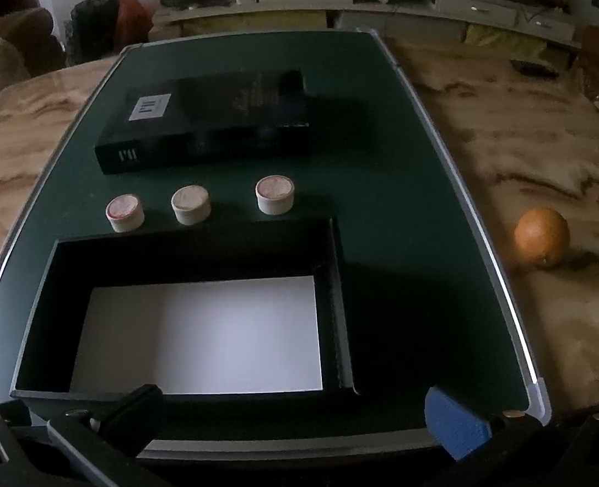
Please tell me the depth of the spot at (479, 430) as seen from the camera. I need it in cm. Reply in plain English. From where the picture was taken, the spot at (479, 430) is about 9.0cm away.
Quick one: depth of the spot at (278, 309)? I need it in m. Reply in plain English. The estimated depth of the spot at (278, 309) from the camera is 0.356m.
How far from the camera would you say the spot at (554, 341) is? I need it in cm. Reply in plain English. From the viewpoint of this photo, the spot at (554, 341) is 34.2cm away.
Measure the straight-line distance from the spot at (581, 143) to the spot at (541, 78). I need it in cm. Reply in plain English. Between the spot at (581, 143) and the spot at (541, 78), the distance is 27.0cm.
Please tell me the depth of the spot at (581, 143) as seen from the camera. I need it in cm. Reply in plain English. From where the picture was taken, the spot at (581, 143) is about 59.1cm away.
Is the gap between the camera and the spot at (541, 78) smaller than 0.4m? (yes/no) No.
